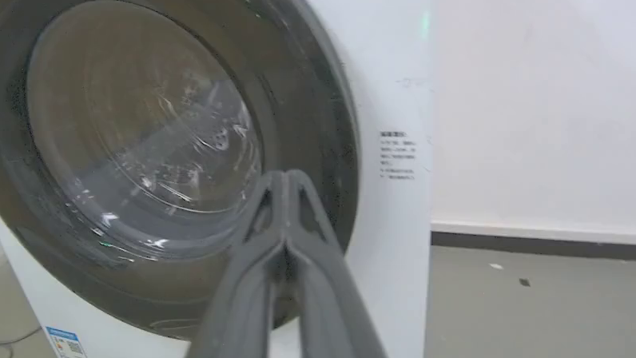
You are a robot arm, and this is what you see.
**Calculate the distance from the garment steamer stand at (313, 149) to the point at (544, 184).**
not found

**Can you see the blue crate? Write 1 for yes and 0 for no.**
0

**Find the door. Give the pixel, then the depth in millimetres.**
(144, 124), 446 mm

